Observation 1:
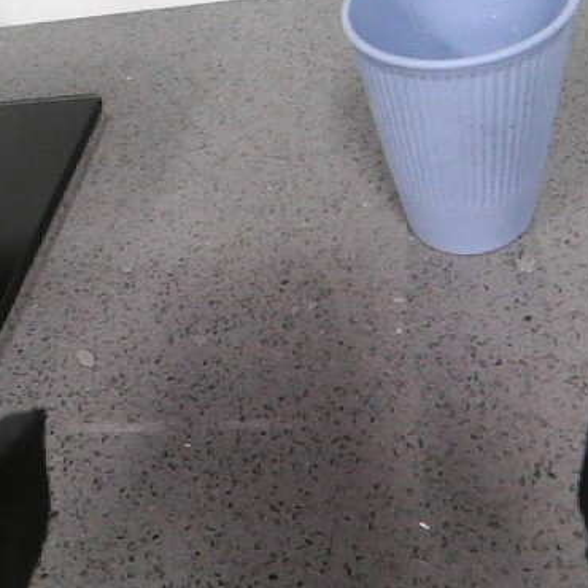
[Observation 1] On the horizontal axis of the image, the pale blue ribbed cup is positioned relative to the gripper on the right.
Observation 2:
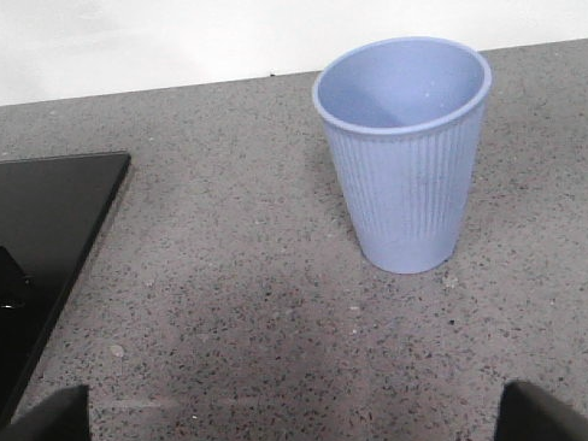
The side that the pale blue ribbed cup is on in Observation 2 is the right.
